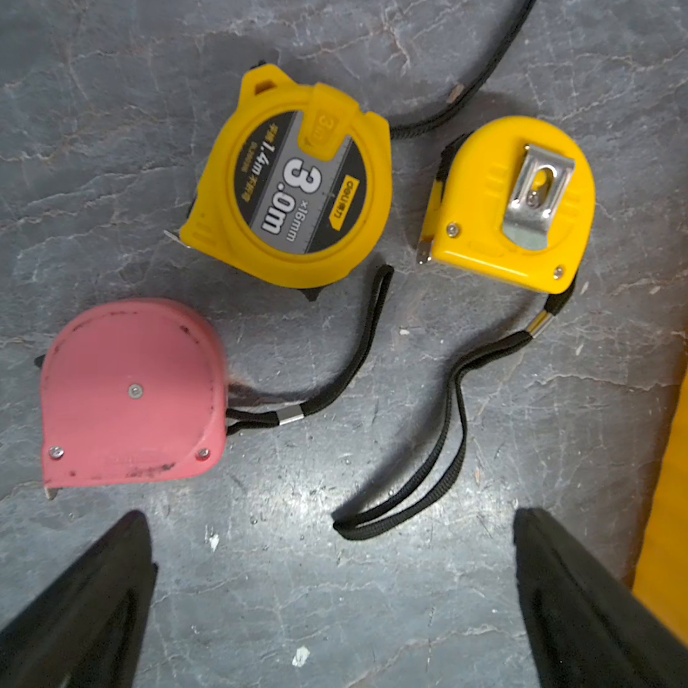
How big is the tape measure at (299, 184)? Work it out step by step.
True size ≈ 5.9 cm
Edge pixels: (260, 277), (340, 91)
Apparent size = √((340 − 260)² + (277 − 91)²) = 202 px
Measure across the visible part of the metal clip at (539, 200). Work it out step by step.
True size ≈ 1.7 cm
Edge pixels: (512, 191), (557, 207)
Apparent size = √((557 − 512)² + (207 − 191)²) = 48 px
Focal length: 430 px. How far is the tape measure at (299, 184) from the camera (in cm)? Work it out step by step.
Distance = focal length × true size ÷ apparent size = 430 × 5.9 ÷ 202 = 12.6 cm
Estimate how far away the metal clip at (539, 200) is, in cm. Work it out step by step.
Distance = focal length × true size ÷ apparent size = 430 × 1.7 ÷ 48 = 15.2 cm
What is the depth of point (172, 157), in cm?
15.5
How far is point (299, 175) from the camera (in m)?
0.13
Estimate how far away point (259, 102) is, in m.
0.13
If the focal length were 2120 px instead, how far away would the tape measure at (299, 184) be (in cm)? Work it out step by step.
Distance = focal length × true size ÷ apparent size = 2120 × 5.9 ÷ 202 = 61.9 cm
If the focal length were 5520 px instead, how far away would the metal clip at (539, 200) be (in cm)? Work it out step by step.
Distance = focal length × true size ÷ apparent size = 5520 × 1.7 ÷ 48 = 195.5 cm
